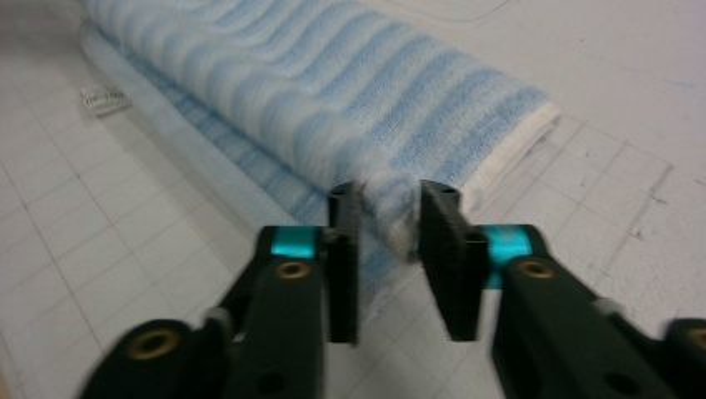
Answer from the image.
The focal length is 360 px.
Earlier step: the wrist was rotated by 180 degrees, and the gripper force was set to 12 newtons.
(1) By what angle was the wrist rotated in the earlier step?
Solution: The wrist was rotated by 180 degrees.
(2) Point (169, 42) or point (510, 253): which one is farther away from the camera?
Solution: Point (169, 42)
(3) Tell me by how much point (470, 19) is farther from the camera than the small white tag at (104, 100). In cm, please.
Solution: 3.6 centimetres
(4) how far point (482, 353) from the small white tag at (104, 100)
In cm, please.
Solution: 22.8 centimetres
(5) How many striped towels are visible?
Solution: One towel
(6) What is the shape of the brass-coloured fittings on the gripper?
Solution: Round, ring-like
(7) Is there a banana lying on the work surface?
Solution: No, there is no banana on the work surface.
